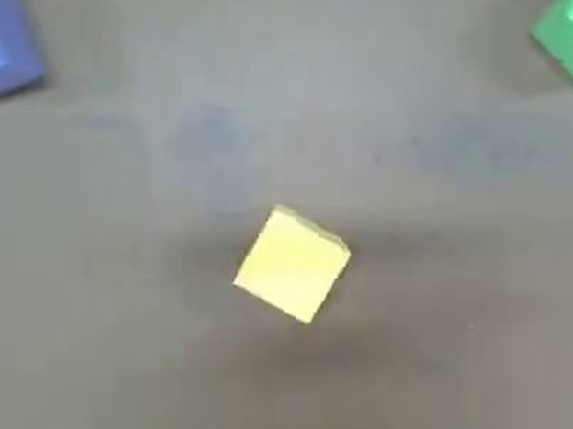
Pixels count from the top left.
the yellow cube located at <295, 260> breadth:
6cm
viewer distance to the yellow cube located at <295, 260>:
38cm
